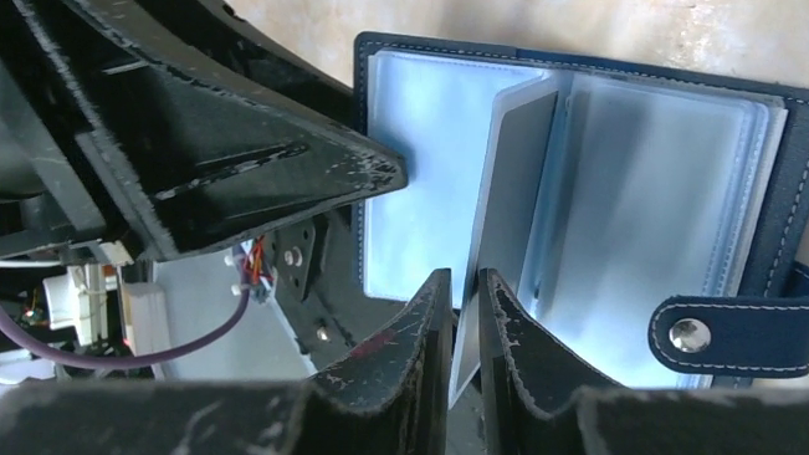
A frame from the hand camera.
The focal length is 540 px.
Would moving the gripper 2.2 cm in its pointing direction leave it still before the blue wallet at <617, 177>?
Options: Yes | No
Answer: Yes
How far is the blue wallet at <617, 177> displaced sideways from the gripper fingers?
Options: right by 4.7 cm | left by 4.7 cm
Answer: right by 4.7 cm
